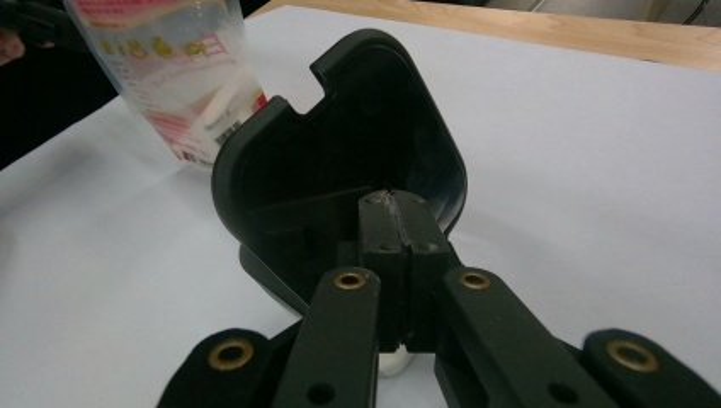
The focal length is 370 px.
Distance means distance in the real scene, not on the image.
As the crow flies, pixel [419, 220] to pixel [264, 332] is 168 millimeters.
The range from the camera to pixel [419, 220] is 95 millimeters.
When pixel [68, 289] and pixel [213, 31] are compared by distance to the camera, the closer is pixel [213, 31].
The segment joining pixel [213, 31] and pixel [68, 289] has a length of 232 millimeters.
In camera coordinates, pixel [575, 233] has a depth of 215 millimeters.
Pixel [194, 34] appears at a camera distance of 230 millimeters.
The z-distance from the camera to pixel [478, 232] is 232 millimeters.
